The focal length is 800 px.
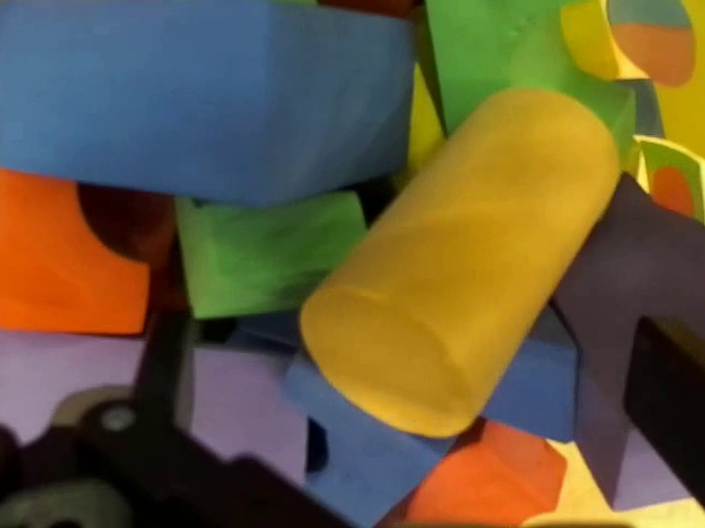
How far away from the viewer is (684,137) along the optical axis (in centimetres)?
22.3

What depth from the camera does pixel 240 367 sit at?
0.20 meters

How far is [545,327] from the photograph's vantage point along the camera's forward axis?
0.643ft

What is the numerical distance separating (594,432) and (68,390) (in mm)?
128

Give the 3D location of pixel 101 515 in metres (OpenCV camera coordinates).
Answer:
(-0.035, 0.035, 0.108)

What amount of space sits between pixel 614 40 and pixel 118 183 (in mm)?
144

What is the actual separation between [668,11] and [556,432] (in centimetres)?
10.7

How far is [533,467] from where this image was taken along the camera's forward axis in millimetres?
248

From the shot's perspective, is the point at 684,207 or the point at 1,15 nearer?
the point at 1,15

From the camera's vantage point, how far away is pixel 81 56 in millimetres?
160

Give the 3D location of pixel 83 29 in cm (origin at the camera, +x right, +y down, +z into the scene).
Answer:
(-5.5, -4.8, 15.9)

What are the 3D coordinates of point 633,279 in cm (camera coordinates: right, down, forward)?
(6.8, 0.4, 20.5)

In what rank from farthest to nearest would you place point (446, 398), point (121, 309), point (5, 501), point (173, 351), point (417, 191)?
point (121, 309) → point (417, 191) → point (446, 398) → point (173, 351) → point (5, 501)

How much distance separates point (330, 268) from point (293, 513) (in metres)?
0.10

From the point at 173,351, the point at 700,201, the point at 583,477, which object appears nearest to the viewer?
the point at 173,351

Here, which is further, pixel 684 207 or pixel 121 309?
pixel 684 207

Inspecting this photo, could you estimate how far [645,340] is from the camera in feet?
0.52

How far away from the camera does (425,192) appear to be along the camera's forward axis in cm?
17.2

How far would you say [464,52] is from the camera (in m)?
0.20

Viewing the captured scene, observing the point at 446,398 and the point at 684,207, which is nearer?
the point at 446,398

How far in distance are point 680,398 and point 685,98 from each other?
0.10 m

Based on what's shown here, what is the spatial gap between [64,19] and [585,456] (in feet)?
0.51

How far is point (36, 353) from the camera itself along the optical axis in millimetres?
199
